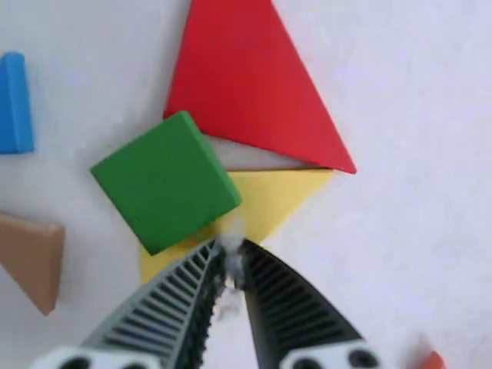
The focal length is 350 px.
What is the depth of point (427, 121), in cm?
11.9
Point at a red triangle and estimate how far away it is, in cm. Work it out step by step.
Location: (246, 85)
Endpoints: (257, 147), (288, 34)
Apparent span = sqrt((288 - 257)^2 + (147 - 34)^2) = 117 px
Physical span: about 3.6 cm
Depth = focal length * physical span / apparent span = 350 * 3.6 / 117 = 10.8 cm
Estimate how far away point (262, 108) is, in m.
0.112
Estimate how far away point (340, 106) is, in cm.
11.9
